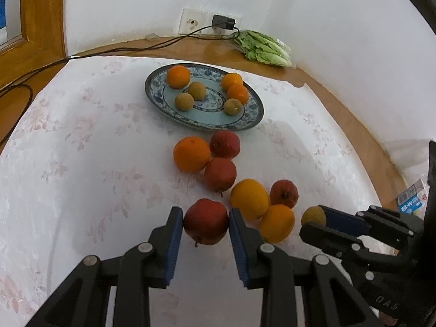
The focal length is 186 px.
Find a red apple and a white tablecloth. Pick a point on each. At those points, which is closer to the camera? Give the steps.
Red apple: at (206, 226), depth ≈ 11.0 cm
White tablecloth: at (76, 155), depth ≈ 16.0 cm
Compare the depths: 11.0 < 16.0
Closer to the camera: red apple
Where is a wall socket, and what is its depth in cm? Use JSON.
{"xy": [193, 22], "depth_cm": 44.9}
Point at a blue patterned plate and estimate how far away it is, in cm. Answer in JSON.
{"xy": [254, 116], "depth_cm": 25.2}
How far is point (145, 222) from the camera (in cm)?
14.5
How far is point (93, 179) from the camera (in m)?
0.152
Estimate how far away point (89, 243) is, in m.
0.120
